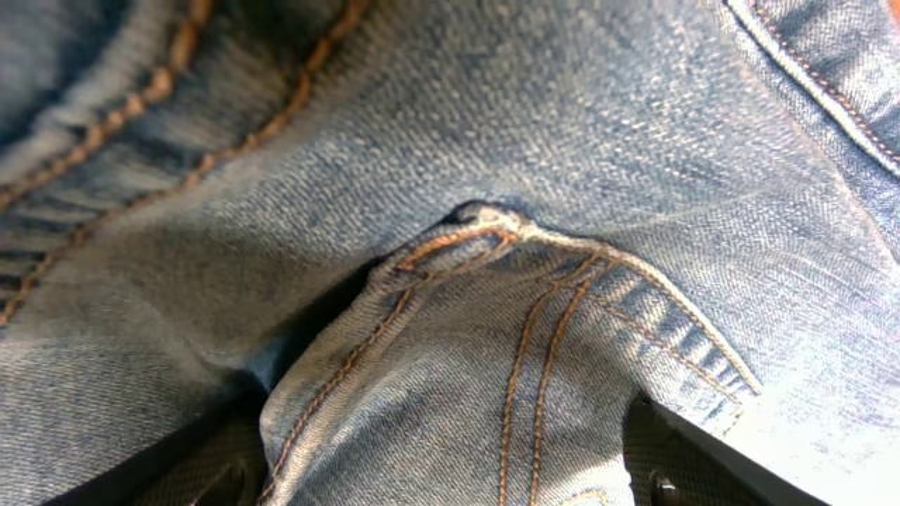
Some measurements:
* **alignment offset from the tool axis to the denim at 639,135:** Right by 0.03 meters, up by 0.06 meters.
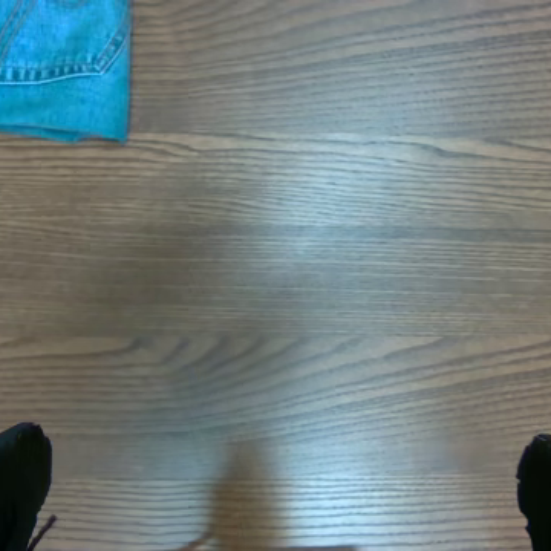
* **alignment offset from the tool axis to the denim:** Left by 0.20 meters, up by 0.05 meters.
